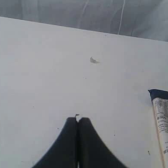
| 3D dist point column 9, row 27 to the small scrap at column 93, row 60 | 0.300 m |
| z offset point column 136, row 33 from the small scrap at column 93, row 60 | 0.255 m |
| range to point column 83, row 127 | 0.102 m |
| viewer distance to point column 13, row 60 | 0.482 m |
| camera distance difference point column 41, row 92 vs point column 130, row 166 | 0.102 m |
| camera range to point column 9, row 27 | 0.641 m |
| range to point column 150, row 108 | 0.410 m |
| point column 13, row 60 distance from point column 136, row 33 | 0.495 m |
